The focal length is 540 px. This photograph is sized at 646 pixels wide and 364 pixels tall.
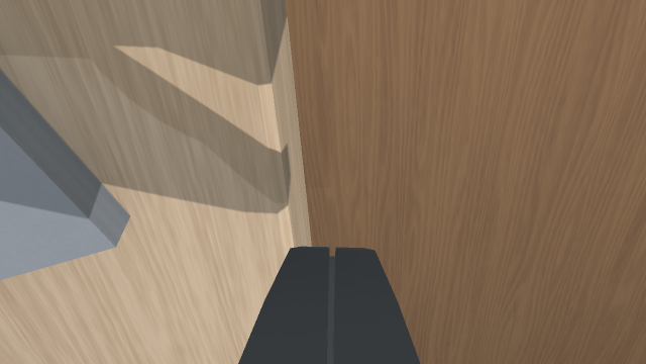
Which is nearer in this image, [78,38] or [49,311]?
[78,38]

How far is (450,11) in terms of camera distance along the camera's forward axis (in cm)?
78.0

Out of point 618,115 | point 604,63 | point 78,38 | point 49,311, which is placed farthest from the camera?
point 618,115

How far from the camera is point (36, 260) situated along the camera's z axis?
0.11m

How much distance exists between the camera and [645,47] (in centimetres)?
79.7

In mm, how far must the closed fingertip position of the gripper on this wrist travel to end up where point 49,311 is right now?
82

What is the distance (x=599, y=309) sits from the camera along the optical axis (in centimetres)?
119.7

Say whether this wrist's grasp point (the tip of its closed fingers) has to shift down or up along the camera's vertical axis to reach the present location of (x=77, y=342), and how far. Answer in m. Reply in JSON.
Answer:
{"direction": "down", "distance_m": 0.029}

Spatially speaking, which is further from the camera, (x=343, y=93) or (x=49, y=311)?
(x=343, y=93)

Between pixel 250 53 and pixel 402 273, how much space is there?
1.10 meters

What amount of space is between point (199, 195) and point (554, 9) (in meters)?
0.79

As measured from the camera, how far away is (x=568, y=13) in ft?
2.53

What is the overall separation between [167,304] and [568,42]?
2.661ft

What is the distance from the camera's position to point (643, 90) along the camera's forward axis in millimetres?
843

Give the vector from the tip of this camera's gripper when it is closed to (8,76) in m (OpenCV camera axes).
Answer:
(-0.056, -0.032, -0.009)

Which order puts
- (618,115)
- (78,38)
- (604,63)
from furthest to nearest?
(618,115) > (604,63) > (78,38)

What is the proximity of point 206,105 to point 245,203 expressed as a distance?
0.93 inches

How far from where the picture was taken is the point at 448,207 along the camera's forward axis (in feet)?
3.37

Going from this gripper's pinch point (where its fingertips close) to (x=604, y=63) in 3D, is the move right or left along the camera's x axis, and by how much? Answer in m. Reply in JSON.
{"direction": "right", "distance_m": 0.420}

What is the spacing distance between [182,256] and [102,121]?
37 millimetres

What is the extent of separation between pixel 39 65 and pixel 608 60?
34.60 inches

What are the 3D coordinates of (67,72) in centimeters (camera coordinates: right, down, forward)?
(-4.3, -1.9, 9.2)

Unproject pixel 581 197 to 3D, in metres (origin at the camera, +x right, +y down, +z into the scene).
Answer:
(0.471, 0.028, 0.991)

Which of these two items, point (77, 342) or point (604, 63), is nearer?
point (77, 342)

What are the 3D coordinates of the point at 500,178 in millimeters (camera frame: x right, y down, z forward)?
(317, -6, 973)

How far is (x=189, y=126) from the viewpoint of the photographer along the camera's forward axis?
9.8 centimetres

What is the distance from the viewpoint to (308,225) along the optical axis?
0.489ft
